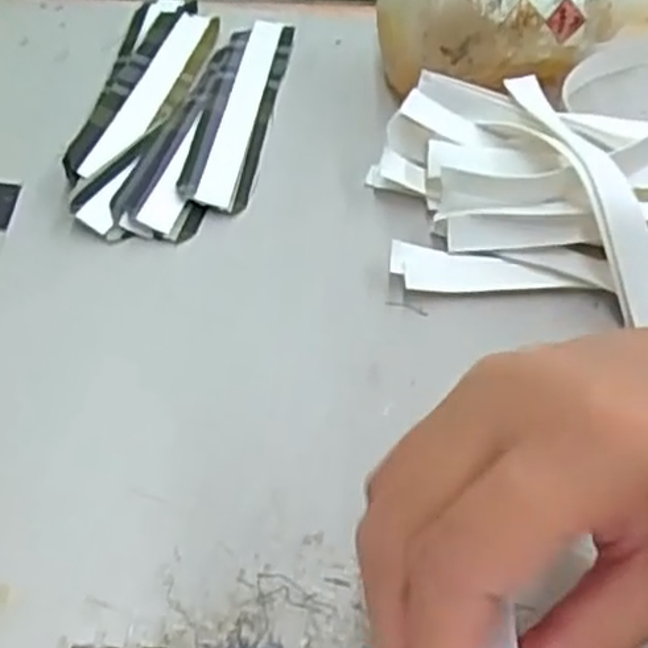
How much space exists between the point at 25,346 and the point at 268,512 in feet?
0.393

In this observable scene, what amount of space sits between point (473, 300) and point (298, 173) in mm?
104

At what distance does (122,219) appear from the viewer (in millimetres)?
378

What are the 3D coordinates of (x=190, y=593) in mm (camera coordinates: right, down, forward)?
(-42, 85, 277)

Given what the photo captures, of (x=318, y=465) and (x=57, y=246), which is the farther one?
(x=57, y=246)

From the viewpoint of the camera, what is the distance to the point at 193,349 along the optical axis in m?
0.344

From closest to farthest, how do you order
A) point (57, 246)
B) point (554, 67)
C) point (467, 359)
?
1. point (467, 359)
2. point (57, 246)
3. point (554, 67)

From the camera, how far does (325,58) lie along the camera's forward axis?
18.09 inches

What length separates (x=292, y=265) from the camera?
377mm

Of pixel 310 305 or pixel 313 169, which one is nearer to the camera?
pixel 310 305

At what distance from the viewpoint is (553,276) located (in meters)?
0.361

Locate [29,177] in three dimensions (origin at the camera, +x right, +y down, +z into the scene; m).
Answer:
(-0.132, -0.065, 0.399)

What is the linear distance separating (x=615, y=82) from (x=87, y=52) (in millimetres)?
266

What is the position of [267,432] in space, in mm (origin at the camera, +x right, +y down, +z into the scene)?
(-20, 39, 317)

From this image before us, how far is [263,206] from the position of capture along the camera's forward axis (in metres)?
0.392

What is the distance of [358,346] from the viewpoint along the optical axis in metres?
0.347

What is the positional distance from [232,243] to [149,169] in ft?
0.176

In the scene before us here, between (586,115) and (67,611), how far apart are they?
0.987ft

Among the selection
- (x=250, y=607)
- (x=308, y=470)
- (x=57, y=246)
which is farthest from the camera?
(x=57, y=246)

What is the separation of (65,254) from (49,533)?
12.9 cm

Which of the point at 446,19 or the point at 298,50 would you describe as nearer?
the point at 446,19

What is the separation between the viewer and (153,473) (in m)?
0.307

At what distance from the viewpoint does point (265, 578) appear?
281 millimetres
